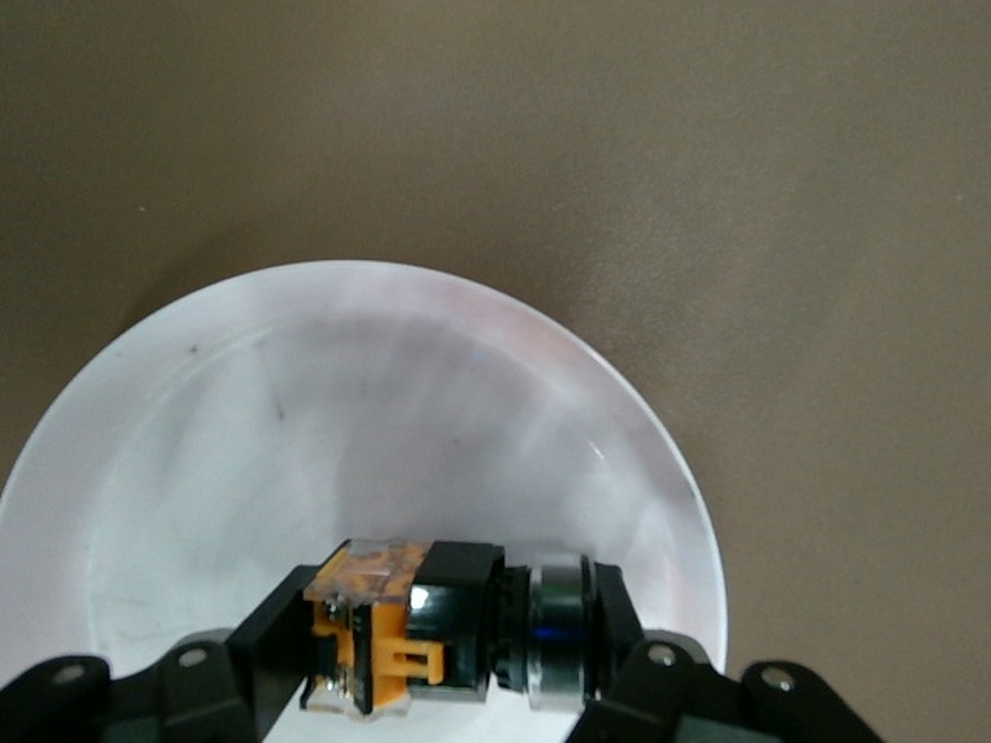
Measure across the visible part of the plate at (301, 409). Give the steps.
Actual size ≈ 17.1 cm
Edge pixels: (11, 476), (683, 461)
Apparent size = sqrt((683 - 11)^2 + (476 - 461)^2) = 672 px
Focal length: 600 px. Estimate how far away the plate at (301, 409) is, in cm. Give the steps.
Depth = focal length * actual size / apparent size = 600 * 17.1 / 672 = 15.3 cm
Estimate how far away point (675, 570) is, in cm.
15.4
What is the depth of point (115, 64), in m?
0.158
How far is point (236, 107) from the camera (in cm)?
15.9
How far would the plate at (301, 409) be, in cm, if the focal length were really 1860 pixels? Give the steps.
Depth = focal length * actual size / apparent size = 1860 * 17.1 / 672 = 47.3 cm
